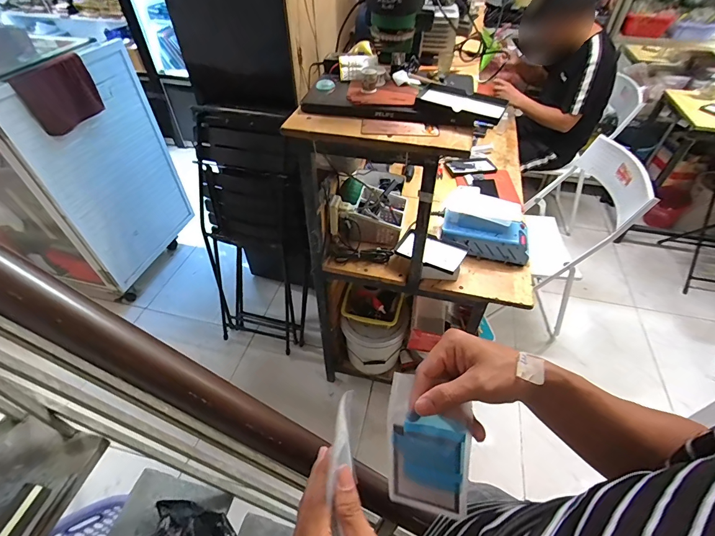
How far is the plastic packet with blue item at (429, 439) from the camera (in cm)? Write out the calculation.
Edge pixels: (413, 375), (403, 505)
Real span: about 12.6 cm
Span in the image = sqrt((413 - 403)^2 + (505 - 375)^2) = 130 px
Focal length: about 360 px
Distance = focal length * real span / span in the image = 360 * 12.6 / 130 = 34.9 cm
